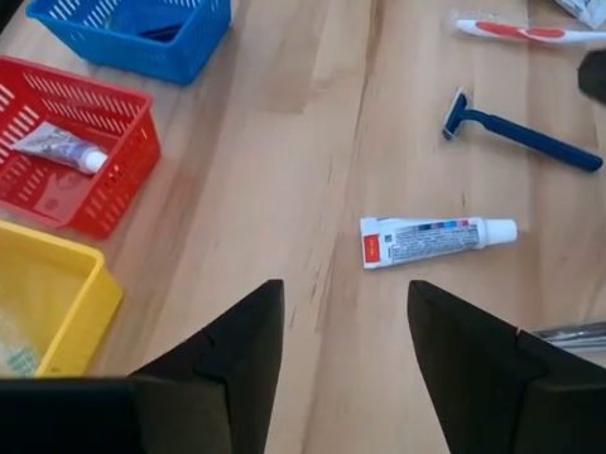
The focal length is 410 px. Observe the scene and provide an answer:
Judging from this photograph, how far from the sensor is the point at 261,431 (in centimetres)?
8.2

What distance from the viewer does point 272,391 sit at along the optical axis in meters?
0.090

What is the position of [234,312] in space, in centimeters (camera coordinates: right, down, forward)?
(-1.4, 1.8, 8.5)

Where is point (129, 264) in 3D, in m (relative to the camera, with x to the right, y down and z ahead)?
(-0.128, 0.028, 0.304)

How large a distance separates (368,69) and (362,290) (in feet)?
0.661

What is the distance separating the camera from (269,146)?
0.336m

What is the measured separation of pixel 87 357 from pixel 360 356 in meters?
0.178

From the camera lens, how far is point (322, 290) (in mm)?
280

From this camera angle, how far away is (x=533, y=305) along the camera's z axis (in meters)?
0.260

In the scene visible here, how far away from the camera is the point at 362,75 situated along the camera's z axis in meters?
0.359

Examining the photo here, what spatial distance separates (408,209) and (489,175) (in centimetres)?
6.8

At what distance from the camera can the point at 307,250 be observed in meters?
0.293

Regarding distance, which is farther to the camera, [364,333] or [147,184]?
[147,184]

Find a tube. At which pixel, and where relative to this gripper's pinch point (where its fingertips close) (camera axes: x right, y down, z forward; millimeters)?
(434, 237), offset (74, -13, 158)

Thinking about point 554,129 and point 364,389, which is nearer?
point 364,389

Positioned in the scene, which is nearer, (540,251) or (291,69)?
(540,251)

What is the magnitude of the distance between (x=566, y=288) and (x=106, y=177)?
0.316 meters

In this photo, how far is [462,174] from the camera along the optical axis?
0.306m
